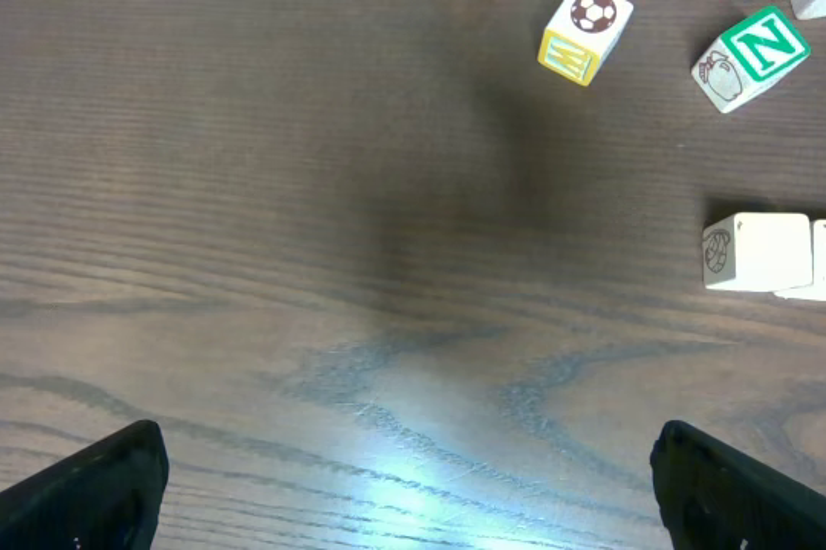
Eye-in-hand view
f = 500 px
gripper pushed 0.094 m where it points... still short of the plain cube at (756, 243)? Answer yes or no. Yes.
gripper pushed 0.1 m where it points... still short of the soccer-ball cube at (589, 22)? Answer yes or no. Yes.
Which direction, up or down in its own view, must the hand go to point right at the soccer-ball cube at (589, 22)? Up.
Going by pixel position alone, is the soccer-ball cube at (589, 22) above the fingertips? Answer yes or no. Yes.
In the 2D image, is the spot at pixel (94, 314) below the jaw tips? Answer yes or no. No.
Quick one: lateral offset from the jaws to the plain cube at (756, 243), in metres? 0.149 m to the right.
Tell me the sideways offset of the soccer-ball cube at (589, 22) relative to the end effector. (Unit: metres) 0.087 m to the right.
